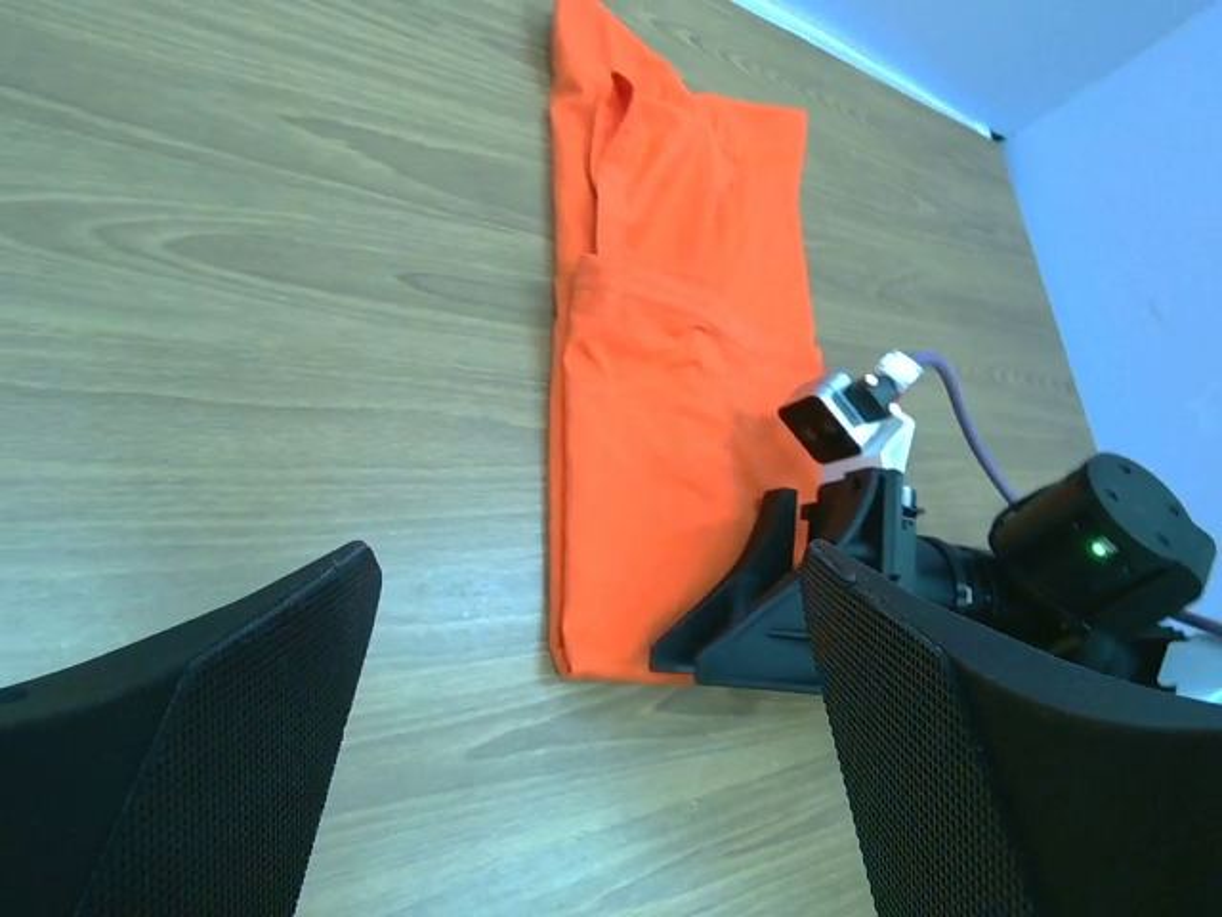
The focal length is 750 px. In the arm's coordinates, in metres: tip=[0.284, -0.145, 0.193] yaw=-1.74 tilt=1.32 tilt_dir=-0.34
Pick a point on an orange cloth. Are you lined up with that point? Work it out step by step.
Orange cloth: pixel (684, 323)
Where the gripper would land, going straight down: (343, 665)
Gap right in the picture ≈ 0.145 m
Gap up in the picture ≈ 0.186 m
Picture right, in the arm's axes = (cos(yaw), sin(yaw)) = (cos(-1.74), sin(-1.74)) = (-0.168, -0.986)
Picture up, in the arm's axes = (-sin(yaw), cos(yaw)) = (0.986, -0.168)
Move = gap right × picture right + gap up × picture up = 0.145 × (-0.168, -0.986) + 0.186 × (0.986, -0.168) = (0.159, -0.174) m
New position = tip + move = (0.284, -0.145) + (0.159, -0.174) = (0.443, -0.319) m
Distance to move = √(0.159² + (-0.174)²) = 0.236 m
Lined up (within 0.02 m)? 0.236 ≥ 0.02, so no
